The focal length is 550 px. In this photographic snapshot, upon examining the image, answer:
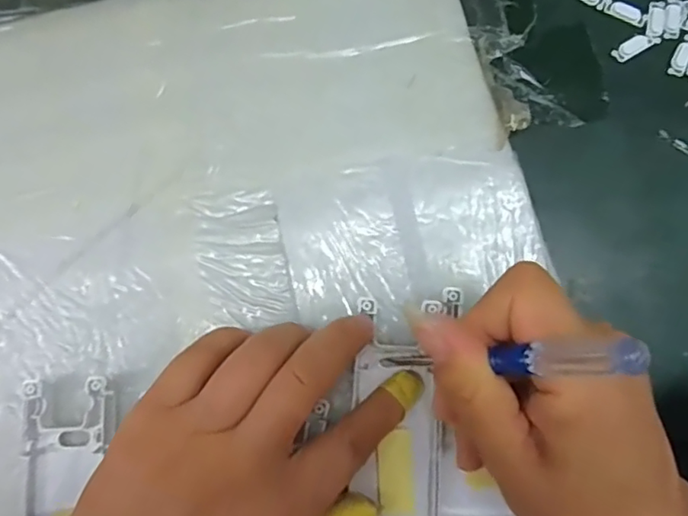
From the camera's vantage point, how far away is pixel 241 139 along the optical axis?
27.0 centimetres

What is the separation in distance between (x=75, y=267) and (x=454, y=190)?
7.32 inches

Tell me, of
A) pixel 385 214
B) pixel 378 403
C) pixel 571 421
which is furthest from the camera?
pixel 385 214

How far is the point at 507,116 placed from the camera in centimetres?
26.5

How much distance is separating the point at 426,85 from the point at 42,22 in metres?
0.200

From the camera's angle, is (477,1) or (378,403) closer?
(378,403)

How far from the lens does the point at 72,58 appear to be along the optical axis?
277 mm

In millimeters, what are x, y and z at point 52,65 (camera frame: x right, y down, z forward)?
(-146, -97, 277)

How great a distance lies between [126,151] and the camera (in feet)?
0.893

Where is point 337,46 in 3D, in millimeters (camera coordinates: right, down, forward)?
(-3, -108, 275)

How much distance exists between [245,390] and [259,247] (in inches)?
3.11

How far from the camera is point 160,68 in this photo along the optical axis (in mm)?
271

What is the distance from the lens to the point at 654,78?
277 mm

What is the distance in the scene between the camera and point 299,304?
26.6 centimetres

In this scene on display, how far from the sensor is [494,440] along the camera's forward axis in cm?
18.7

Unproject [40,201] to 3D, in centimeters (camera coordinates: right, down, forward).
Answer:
(-14.8, -2.8, 27.7)

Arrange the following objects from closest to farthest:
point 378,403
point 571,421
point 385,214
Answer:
point 571,421
point 378,403
point 385,214

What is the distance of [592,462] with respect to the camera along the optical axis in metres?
0.177

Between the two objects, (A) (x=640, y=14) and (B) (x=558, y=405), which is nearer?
(B) (x=558, y=405)

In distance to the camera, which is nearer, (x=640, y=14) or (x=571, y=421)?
(x=571, y=421)

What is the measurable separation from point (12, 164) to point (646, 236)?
12.53 inches

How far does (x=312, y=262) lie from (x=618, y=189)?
0.159 m

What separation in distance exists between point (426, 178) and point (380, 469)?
0.134 metres
